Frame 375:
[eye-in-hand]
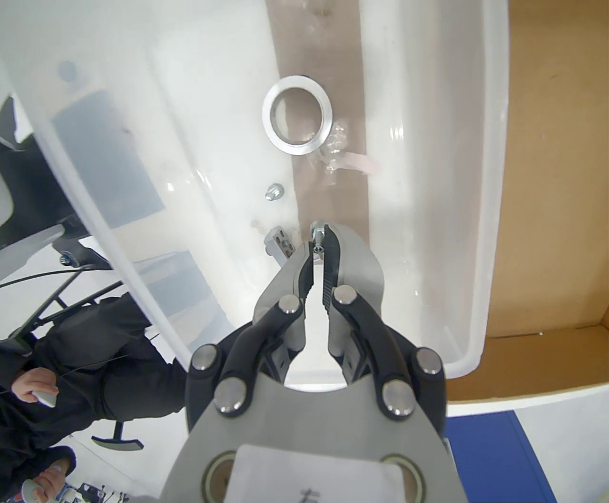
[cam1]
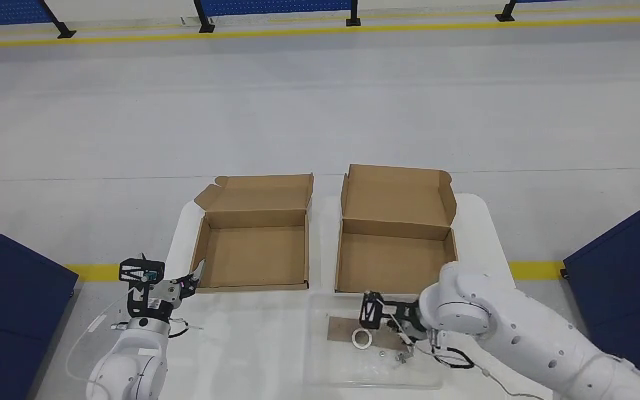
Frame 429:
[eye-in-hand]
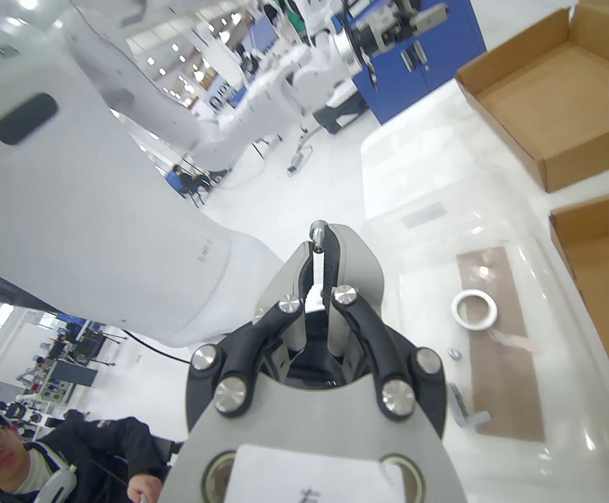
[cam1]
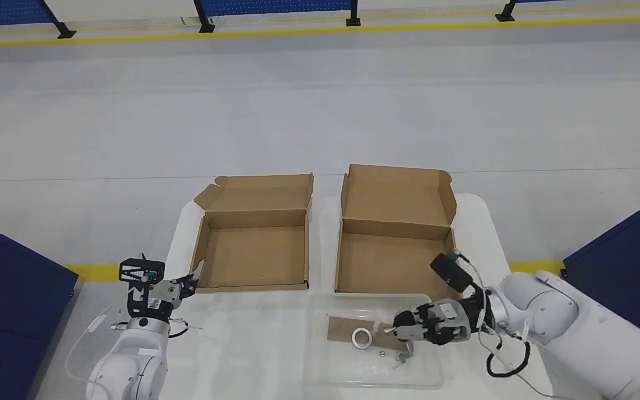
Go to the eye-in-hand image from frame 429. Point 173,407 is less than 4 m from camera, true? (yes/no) Yes.
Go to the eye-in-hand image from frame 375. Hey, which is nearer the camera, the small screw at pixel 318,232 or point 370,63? Depth-wise, of the small screw at pixel 318,232 and point 370,63, the nearer is the small screw at pixel 318,232.
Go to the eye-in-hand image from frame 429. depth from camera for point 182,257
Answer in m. Point 182,257 is at a depth of 0.311 m.
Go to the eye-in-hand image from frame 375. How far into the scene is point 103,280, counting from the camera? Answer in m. The photo places point 103,280 at a depth of 1.114 m.
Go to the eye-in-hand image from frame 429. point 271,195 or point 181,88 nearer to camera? Between point 181,88 and point 271,195, the nearer to the camera turns out to be point 271,195.
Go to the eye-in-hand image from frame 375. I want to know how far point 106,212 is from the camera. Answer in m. The range from the camera to point 106,212 is 0.119 m.
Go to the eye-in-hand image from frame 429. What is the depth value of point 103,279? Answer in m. The z-distance from the camera to point 103,279 is 0.250 m.
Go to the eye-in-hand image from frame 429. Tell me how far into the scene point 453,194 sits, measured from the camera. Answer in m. The photo places point 453,194 at a depth of 0.302 m.
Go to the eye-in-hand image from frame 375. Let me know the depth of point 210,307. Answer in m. Point 210,307 sits 0.251 m from the camera.
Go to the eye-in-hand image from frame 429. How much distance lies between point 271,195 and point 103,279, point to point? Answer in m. The distance from point 271,195 to point 103,279 is 2.415 m.
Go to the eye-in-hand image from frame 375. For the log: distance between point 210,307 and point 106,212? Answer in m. A string stretched from point 210,307 to point 106,212 would measure 0.160 m.
